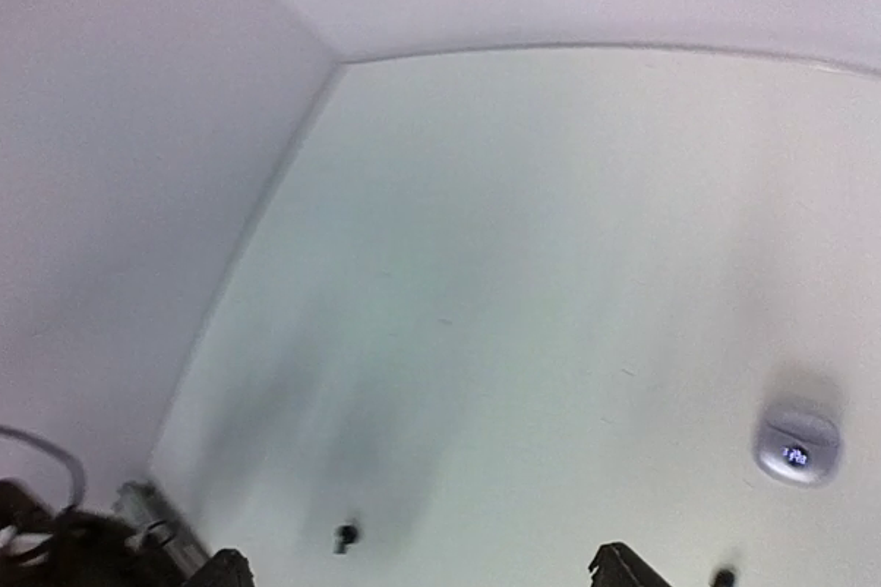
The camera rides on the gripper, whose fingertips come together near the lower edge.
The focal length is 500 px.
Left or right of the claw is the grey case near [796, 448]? Right, I think.
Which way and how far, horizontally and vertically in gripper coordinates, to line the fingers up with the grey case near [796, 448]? Move 24.2 centimeters to the right and 9.8 centimeters down.
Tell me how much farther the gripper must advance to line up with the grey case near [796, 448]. Still 13.0 centimeters.
